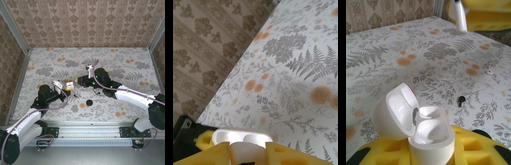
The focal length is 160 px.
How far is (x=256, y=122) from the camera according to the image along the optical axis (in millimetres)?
403

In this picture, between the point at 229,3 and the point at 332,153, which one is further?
the point at 229,3

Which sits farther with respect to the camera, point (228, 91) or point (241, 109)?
point (228, 91)

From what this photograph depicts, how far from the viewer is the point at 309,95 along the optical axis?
351 millimetres

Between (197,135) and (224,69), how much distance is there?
20.58 inches

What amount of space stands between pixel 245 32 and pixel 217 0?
0.164 metres

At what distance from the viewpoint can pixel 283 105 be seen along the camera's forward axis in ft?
1.245

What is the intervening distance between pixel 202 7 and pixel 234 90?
12.45 inches

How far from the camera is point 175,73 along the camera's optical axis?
573mm

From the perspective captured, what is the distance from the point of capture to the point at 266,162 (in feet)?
0.263

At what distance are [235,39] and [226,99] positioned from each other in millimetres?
275

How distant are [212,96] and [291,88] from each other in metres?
0.395

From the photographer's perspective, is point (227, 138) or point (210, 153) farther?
point (227, 138)

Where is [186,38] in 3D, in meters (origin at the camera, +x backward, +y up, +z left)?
(-0.567, 0.155, 0.246)

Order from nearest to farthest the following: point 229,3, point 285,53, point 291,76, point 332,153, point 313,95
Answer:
1. point 332,153
2. point 313,95
3. point 291,76
4. point 285,53
5. point 229,3

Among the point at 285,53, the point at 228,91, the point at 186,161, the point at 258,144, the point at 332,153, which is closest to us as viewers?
the point at 186,161

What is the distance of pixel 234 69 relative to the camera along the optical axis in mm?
603

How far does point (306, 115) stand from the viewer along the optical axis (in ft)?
1.086

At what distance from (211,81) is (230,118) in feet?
0.799

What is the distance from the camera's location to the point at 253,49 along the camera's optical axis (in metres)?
0.591

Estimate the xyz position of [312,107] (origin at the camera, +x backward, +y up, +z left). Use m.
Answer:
(-0.332, -0.051, -0.114)

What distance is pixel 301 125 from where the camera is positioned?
327 millimetres

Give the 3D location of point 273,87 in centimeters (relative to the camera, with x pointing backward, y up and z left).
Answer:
(-43.0, -1.3, -4.6)
